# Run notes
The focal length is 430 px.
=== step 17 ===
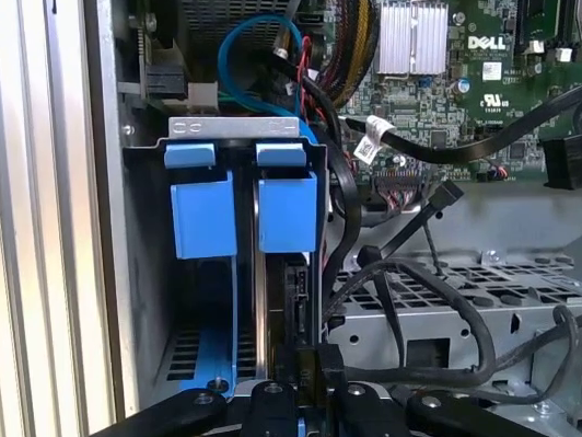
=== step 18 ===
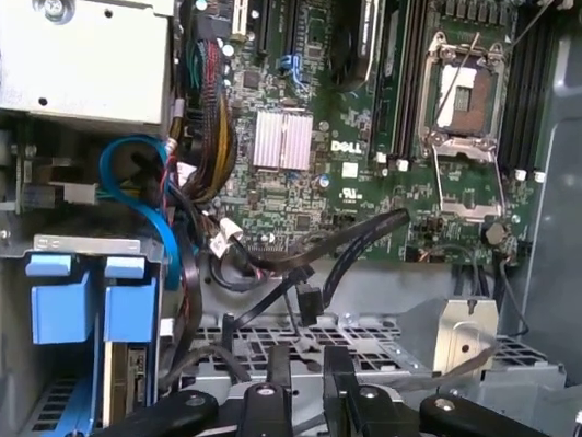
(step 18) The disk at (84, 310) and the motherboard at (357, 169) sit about 24 centimeters from each other.
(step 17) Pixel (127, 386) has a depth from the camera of 14 centimeters.
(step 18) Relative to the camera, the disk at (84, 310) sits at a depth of 19 centimeters.
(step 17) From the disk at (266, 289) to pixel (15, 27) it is 25 centimeters.
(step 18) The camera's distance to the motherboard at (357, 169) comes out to 36 centimeters.
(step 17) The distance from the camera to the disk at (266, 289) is 16 centimeters.
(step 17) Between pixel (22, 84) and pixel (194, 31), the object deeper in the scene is pixel (22, 84).
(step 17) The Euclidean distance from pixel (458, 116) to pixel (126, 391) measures 26 centimeters.
